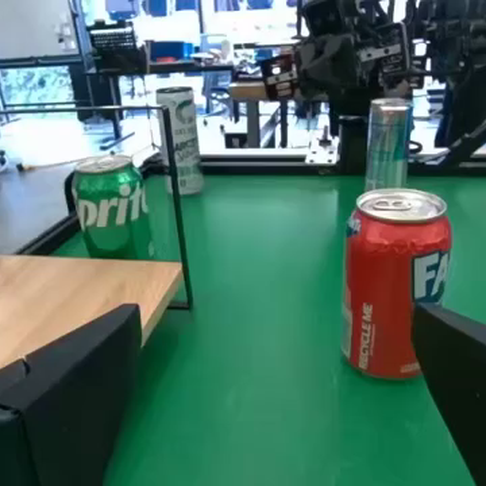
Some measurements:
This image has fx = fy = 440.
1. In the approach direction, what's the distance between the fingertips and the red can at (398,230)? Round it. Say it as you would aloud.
seventeen centimetres
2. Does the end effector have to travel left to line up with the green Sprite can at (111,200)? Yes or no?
yes
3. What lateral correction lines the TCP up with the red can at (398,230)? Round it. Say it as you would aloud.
right nine centimetres
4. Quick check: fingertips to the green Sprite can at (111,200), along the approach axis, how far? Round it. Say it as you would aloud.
thirty-one centimetres
